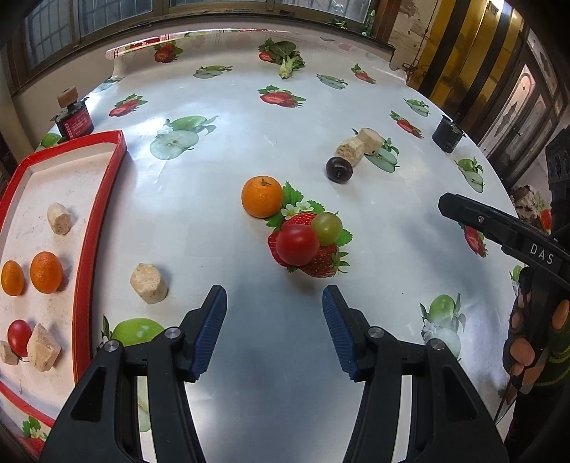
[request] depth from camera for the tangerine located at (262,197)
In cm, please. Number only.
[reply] 16.6
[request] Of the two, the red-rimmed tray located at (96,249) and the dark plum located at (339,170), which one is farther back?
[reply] dark plum
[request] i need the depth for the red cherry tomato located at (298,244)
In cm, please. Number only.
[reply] 14.8
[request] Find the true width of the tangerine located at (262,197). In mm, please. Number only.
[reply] 34
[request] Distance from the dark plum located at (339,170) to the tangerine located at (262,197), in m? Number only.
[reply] 0.092
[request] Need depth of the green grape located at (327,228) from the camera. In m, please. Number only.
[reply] 0.167
